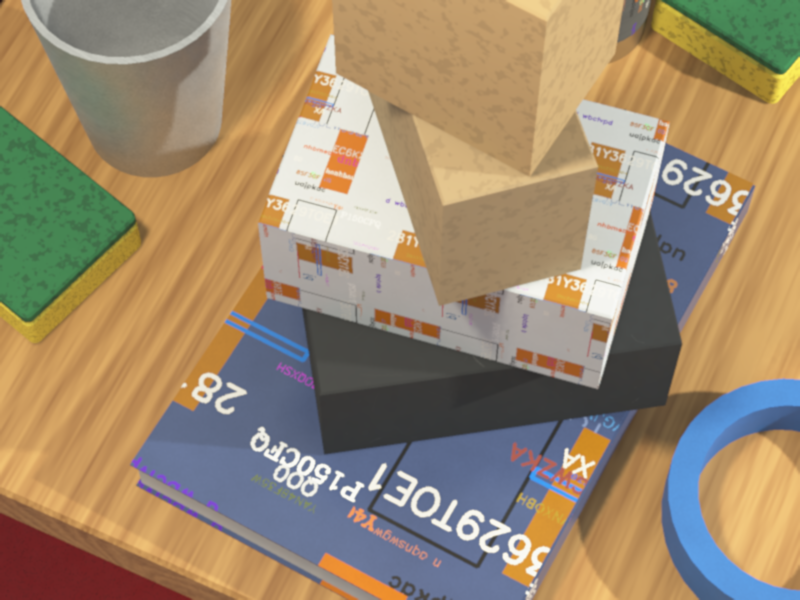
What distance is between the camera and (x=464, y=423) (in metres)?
0.81

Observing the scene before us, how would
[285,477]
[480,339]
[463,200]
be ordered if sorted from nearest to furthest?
[463,200] < [480,339] < [285,477]

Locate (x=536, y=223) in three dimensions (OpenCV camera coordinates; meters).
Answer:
(0.044, -0.025, 0.683)

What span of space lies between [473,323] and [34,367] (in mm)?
206

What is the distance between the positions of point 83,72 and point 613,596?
0.942 ft

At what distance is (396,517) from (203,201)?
173 mm

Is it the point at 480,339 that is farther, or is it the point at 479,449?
the point at 479,449

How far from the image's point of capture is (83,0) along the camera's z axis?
870 millimetres

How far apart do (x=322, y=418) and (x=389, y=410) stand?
0.083 feet

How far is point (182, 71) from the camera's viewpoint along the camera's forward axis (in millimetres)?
819

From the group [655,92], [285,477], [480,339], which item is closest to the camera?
[480,339]

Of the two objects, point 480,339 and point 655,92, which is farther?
point 655,92

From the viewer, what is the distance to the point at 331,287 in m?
0.76

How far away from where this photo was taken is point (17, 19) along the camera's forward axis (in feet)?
3.07

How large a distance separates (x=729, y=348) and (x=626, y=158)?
14.9cm

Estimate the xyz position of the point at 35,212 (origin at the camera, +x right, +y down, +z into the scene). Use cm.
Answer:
(-14.9, -3.6, 86.2)

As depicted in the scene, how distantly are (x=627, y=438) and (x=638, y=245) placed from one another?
9.8cm

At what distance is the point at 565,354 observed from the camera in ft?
2.46

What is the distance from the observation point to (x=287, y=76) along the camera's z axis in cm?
92.2

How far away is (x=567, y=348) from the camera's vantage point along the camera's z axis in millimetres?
745

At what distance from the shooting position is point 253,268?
0.88 meters

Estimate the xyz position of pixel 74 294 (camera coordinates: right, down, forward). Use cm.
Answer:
(-13.2, -0.2, 86.0)

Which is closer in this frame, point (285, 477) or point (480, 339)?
point (480, 339)
